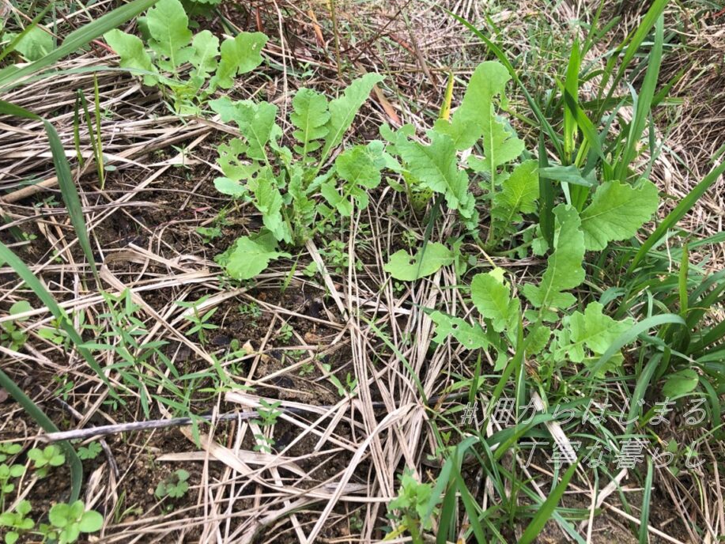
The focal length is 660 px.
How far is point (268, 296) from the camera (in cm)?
64.9
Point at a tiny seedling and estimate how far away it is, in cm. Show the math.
Position in the image: (13, 327)
Endpoints: (11, 349), (20, 301)
Size in pixels = sqrt((20 - 11)**2 + (349 - 301)**2) = 49 px
Physical size ~ 4.1 cm
Depth = focal length * physical size / size in pixels = 660 * 4.1 / 49 = 55.2 cm
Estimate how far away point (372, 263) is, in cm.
69.1
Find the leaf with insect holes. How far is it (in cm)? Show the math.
Position in the image: (560, 266)
Endpoints: (545, 319), (575, 209)
Size in pixels = sqrt((575 - 545)**2 + (319 - 209)**2) = 114 px
Physical size ~ 10.9 cm
Depth = focal length * physical size / size in pixels = 660 * 10.9 / 114 = 63.1 cm
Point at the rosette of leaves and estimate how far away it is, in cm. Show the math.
Position in the image: (507, 190)
Endpoints: (383, 127), (626, 239)
Size in pixels = sqrt((626 - 383)**2 + (239 - 127)**2) = 268 px
Physical size ~ 27.8 cm
Depth = focal length * physical size / size in pixels = 660 * 27.8 / 268 = 68.5 cm
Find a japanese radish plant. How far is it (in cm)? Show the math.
Position in the image: (296, 171)
Endpoints: (224, 266), (368, 73)
Size in pixels = sqrt((368 - 224)**2 + (266 - 73)**2) = 241 px
Physical size ~ 24.8 cm
Depth = focal length * physical size / size in pixels = 660 * 24.8 / 241 = 67.9 cm
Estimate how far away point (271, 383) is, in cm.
59.9
